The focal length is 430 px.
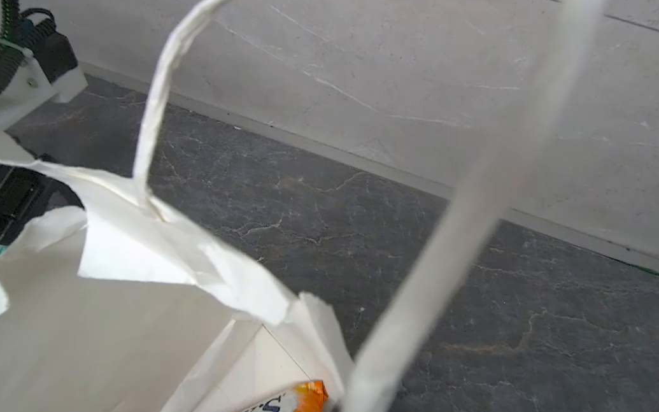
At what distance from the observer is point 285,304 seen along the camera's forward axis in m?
0.11

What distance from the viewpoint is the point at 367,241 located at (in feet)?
1.50

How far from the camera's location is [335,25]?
1.425 ft

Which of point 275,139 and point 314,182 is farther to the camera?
point 275,139

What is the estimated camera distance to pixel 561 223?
1.671 feet

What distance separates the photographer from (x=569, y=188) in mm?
471

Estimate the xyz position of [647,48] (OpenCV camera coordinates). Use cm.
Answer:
(27.5, -12.8, 34.4)

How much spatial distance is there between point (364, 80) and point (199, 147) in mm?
206

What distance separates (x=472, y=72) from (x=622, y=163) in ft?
0.60

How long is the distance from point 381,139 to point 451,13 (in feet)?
0.56

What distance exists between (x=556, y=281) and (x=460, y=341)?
0.447 ft

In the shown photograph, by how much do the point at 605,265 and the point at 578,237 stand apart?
44 mm

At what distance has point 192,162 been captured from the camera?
19.58 inches

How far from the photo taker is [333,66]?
0.47m

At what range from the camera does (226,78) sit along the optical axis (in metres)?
0.54

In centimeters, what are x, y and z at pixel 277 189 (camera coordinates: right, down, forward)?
(-5.8, -1.9, 48.6)

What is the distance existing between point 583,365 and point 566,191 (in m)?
0.18

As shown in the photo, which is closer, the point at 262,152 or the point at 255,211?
the point at 255,211

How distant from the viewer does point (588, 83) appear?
38.3 cm

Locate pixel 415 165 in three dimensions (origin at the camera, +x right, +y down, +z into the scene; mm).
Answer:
(108, -48, 527)

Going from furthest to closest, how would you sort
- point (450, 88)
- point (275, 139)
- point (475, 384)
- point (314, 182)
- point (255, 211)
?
point (275, 139)
point (314, 182)
point (255, 211)
point (450, 88)
point (475, 384)

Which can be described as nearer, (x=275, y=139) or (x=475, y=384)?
(x=475, y=384)

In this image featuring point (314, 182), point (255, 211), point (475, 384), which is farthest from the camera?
point (314, 182)
